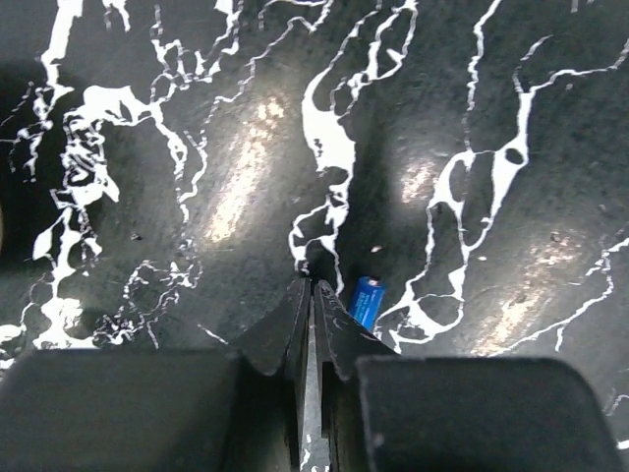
Query: Determine whether the surface at (x=588, y=191) is positioned at a distance of less than 20 cm from the camera.
Result: Yep.
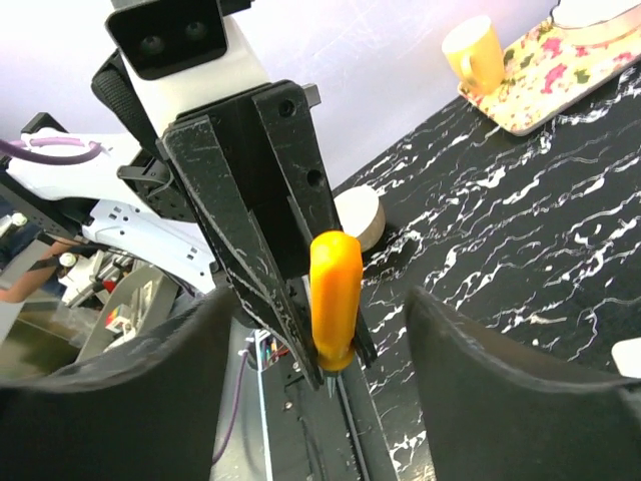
Query: Determine whether the surface at (x=365, y=332) is positioned at a distance of less than 40 cm from the camera.
Result: Yep.
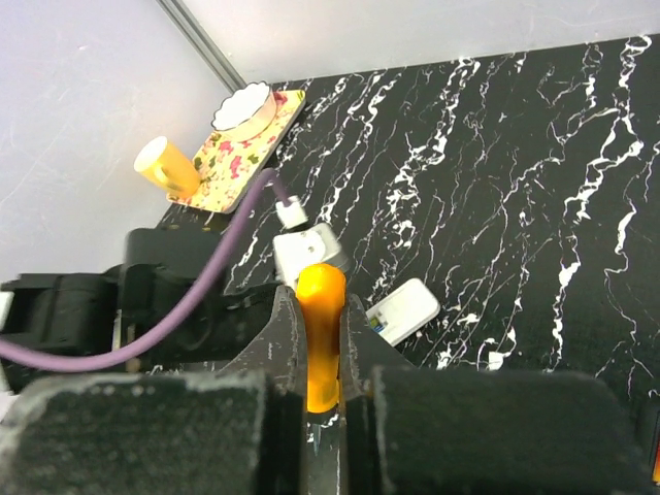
Query: Determine whether the surface at (x=429, y=241) is positioned at a distance of less than 100 cm from the camera.
Result: Yep.
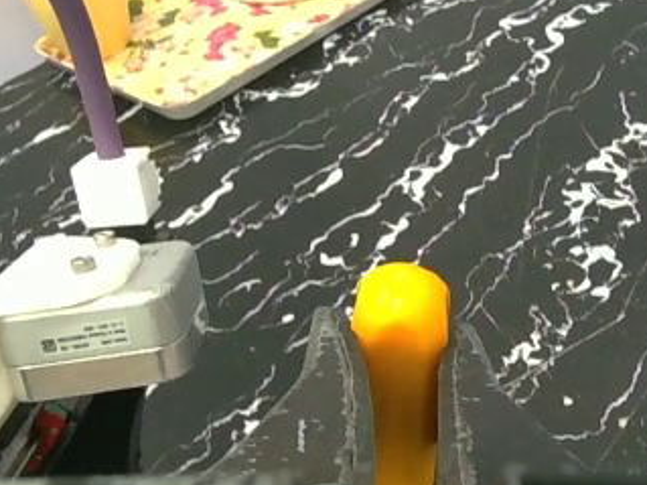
Query: Determine whether the surface at (x=142, y=143) is positioned at a distance of less than 39 cm from the camera.
Result: Nope.
